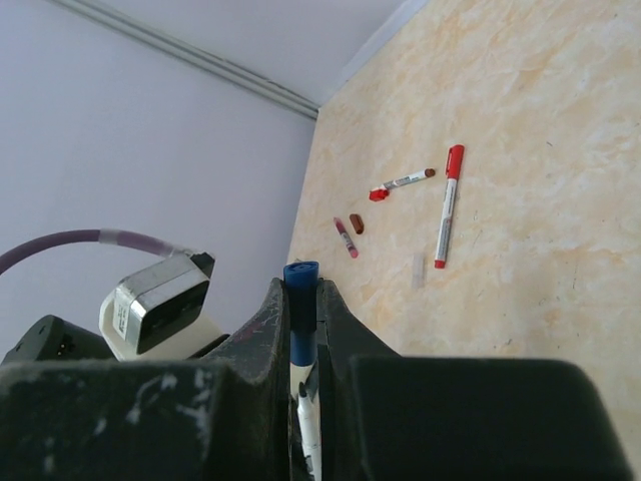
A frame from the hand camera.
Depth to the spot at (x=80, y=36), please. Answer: 773 millimetres
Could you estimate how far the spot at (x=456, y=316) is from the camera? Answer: 380 millimetres
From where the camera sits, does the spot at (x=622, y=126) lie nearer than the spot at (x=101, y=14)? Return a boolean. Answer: true
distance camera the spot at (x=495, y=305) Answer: 343 millimetres
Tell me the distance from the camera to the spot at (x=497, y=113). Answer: 406 millimetres
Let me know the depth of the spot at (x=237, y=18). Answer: 758 millimetres
